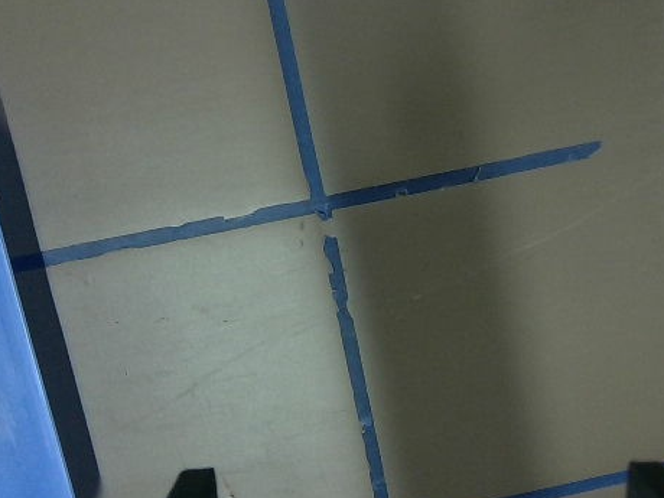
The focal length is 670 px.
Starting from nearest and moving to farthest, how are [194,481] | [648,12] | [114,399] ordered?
1. [194,481]
2. [648,12]
3. [114,399]

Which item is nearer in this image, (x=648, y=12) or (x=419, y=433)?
(x=648, y=12)

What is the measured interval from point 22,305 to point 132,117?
14.5 cm

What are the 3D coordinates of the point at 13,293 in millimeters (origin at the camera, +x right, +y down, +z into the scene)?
(-196, 28, 424)

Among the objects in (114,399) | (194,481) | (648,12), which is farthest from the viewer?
(114,399)

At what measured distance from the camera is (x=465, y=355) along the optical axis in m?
0.459

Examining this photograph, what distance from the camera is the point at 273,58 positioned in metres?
0.423

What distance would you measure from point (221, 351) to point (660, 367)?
30.5 cm

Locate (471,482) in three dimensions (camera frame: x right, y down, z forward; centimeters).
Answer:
(10.0, 16.7, 47.6)

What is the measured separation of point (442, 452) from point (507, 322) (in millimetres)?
104

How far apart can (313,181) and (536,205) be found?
149mm

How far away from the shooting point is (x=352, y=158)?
43.5 centimetres

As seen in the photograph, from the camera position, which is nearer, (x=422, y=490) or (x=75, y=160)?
(x=75, y=160)

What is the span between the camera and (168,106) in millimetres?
429

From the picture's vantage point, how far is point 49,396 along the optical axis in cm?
46.4

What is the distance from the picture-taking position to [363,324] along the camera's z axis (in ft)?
1.492

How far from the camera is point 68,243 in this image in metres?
0.445

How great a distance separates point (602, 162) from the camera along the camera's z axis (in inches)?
17.12

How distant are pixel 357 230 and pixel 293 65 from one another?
11.3cm

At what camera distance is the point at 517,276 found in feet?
1.473

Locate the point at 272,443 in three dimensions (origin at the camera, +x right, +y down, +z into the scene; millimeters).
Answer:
(-41, 136, 471)

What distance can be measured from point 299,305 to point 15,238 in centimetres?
18.9

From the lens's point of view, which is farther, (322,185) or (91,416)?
(91,416)
